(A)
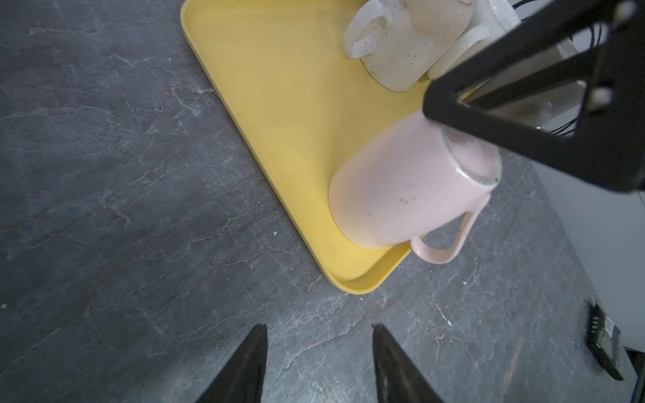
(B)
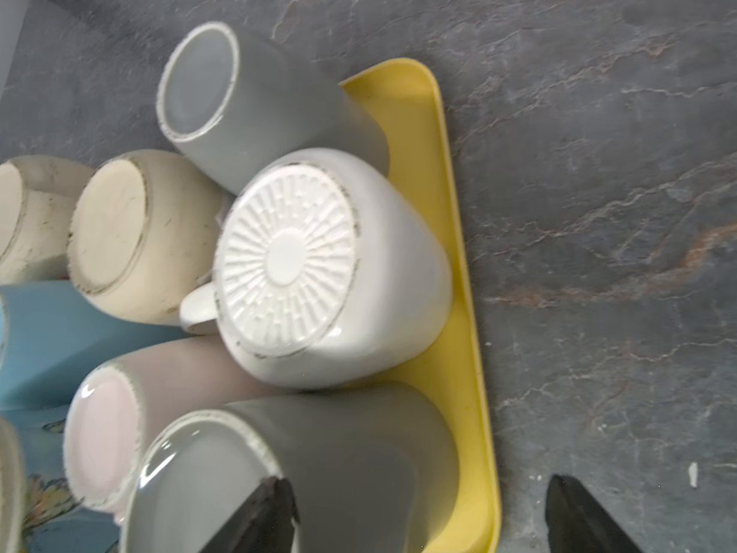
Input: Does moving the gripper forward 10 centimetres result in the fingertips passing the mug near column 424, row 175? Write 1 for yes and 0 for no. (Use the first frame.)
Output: 1
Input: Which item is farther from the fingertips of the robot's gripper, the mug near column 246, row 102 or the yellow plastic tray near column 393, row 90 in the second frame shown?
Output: yellow plastic tray
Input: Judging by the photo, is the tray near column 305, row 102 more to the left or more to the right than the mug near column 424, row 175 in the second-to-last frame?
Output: left
